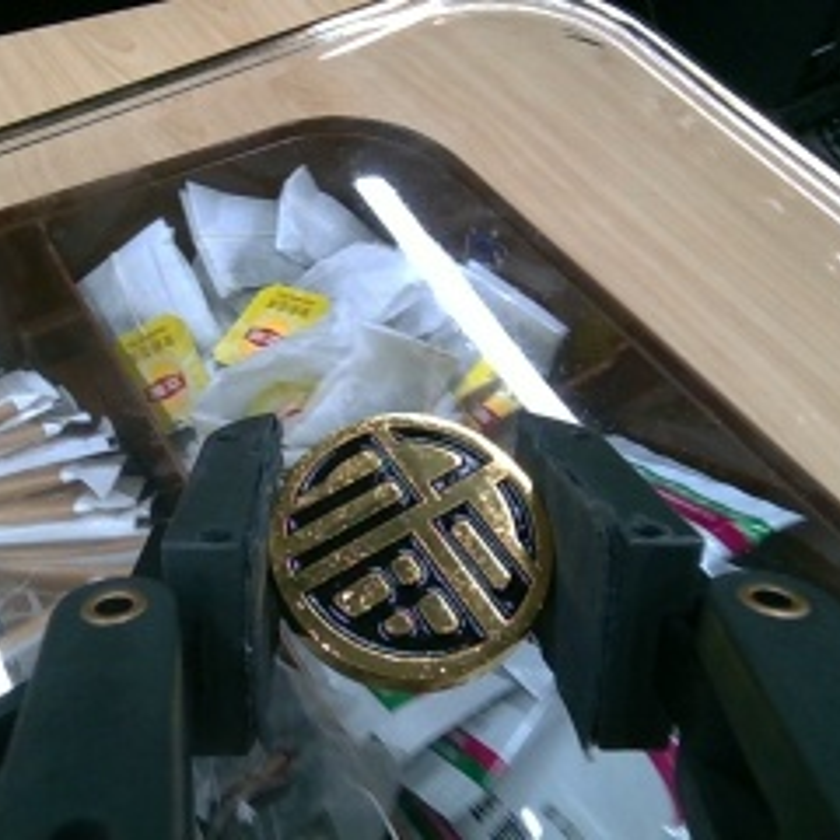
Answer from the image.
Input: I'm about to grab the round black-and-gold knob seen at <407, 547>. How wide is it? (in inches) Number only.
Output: 1.3
